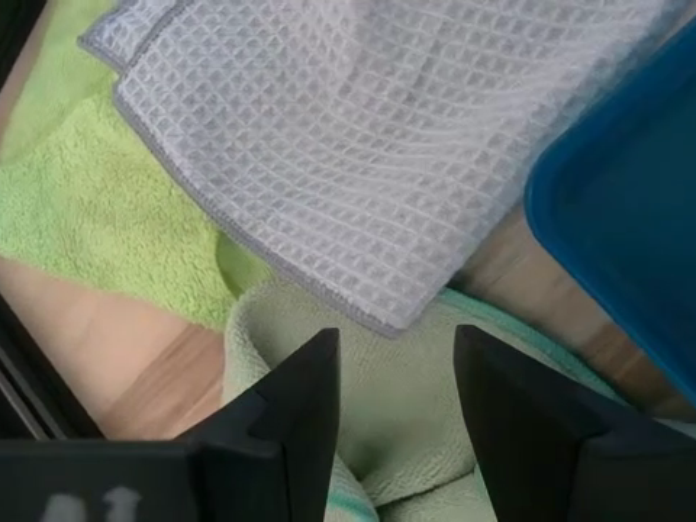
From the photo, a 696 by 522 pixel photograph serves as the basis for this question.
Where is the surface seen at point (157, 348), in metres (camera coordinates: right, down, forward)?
(-0.110, 0.051, 0.270)

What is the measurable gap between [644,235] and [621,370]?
0.054 metres

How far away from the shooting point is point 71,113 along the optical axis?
263 mm

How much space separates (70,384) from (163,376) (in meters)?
0.080

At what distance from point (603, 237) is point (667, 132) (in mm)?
43

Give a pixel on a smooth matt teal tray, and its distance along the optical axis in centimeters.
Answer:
[695,218], 17.0 centimeters

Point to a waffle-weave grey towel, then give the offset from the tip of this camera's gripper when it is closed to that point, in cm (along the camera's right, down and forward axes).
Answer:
[376,145], offset (0.1, -6.8, 8.7)

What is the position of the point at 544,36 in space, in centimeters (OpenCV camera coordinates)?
(7.2, -8.2, 17.1)

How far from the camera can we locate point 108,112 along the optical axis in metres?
0.250

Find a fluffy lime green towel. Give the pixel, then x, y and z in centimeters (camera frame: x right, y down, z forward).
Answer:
(100, 218), at (-13.6, -2.4, 25.8)

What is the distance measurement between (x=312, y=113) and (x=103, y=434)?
0.238m

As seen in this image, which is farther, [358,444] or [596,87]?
[358,444]

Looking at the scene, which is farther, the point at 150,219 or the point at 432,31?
the point at 150,219

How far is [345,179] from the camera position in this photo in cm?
19.3

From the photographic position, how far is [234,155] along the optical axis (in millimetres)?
207

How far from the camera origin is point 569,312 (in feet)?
0.619

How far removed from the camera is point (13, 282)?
30.8cm

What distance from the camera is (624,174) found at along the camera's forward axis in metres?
0.177

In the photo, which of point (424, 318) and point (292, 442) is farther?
point (424, 318)

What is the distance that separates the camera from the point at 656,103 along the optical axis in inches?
6.67
